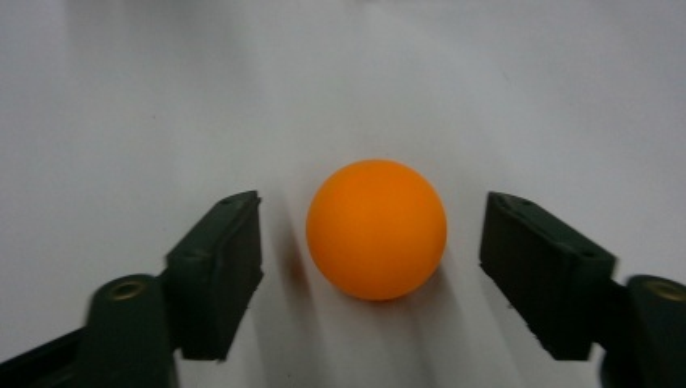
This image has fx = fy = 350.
From the image, the width of the orange ball is estimated at 4 cm.
Along the camera's viewing axis, the orange ball is 9 cm out.
